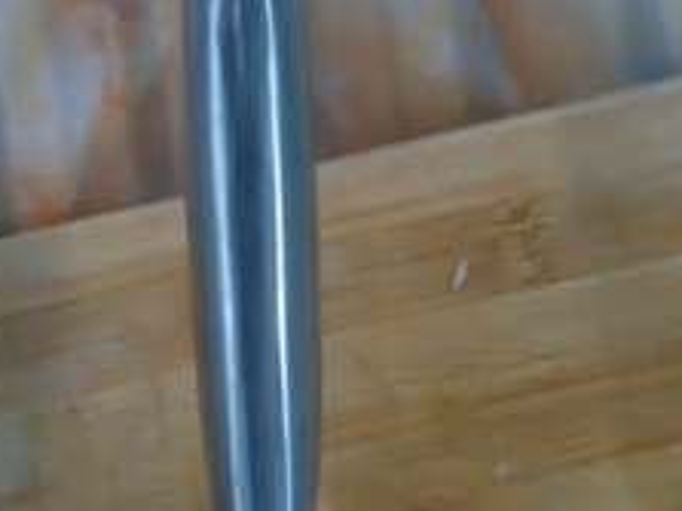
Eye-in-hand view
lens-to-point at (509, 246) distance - 31.3 centimetres.
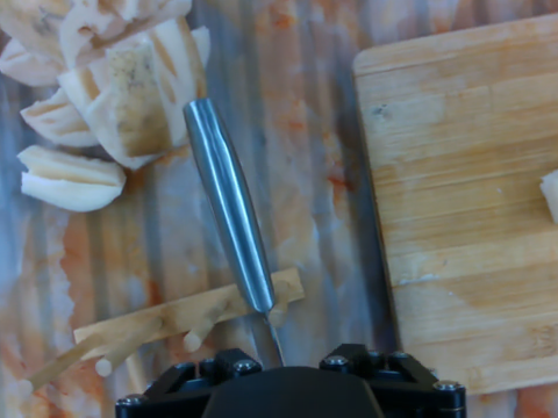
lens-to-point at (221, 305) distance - 34.3 centimetres.
